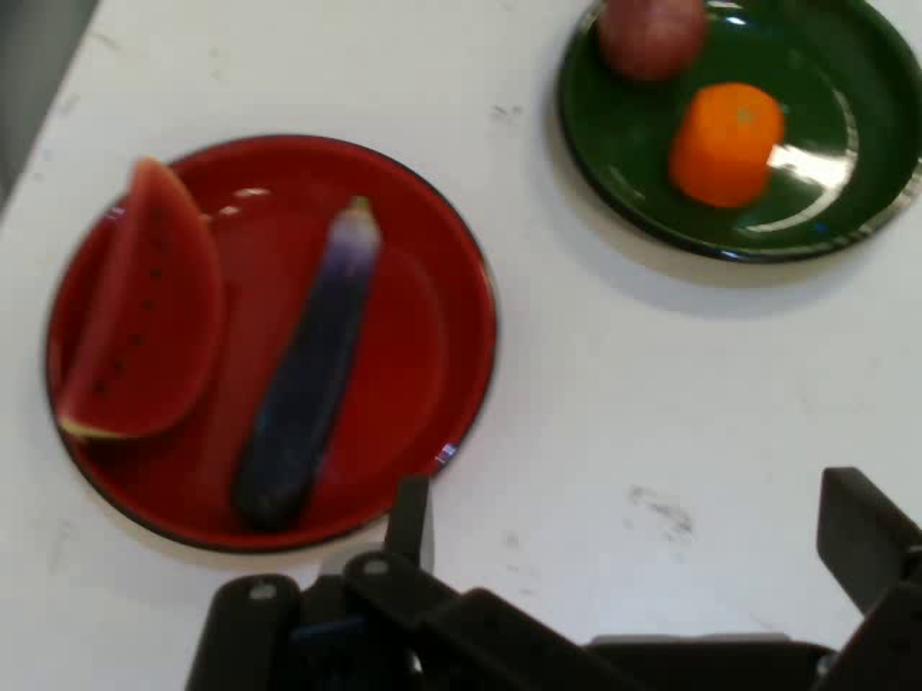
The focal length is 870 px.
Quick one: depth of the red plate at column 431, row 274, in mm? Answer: approx. 505 millimeters
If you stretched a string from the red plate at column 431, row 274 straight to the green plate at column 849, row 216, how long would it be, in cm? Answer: approx. 24.2 centimeters
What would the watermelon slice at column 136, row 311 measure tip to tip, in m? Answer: approx. 0.138 meters
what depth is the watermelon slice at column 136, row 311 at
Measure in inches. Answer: approx. 17.1 inches
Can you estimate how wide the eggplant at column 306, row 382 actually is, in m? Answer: approx. 0.036 meters
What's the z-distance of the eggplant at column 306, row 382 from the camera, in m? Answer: approx. 0.449 meters
